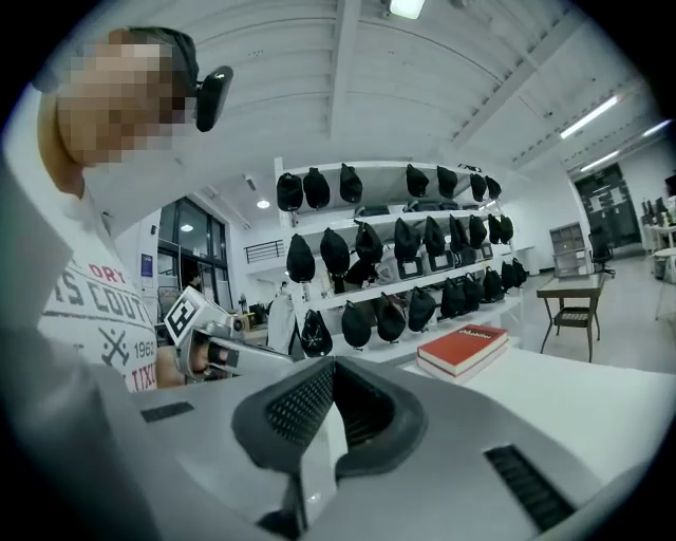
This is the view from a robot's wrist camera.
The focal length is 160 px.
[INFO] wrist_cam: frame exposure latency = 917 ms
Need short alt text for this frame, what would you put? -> Fisheye view of a workshop with shelves of black items
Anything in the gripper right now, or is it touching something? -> No, the gripper doesn't appear to be holding or touching any object.
How far away from the viewer does pixel column 231, row 274 sit? No need to be exact. Write numbers in words. -> seventeen feet
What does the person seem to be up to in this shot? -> They seem to be handling a gripper device with a square marker on it at a white table, though the exact task isn't clear.
How much more distant from the viewpoint is pixel column 440, row 318 than pixel column 199, row 316? No need to be exact. Write numbers in words. -> three feet
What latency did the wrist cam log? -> The wrist cam logged an exposure latency of 917 ms.
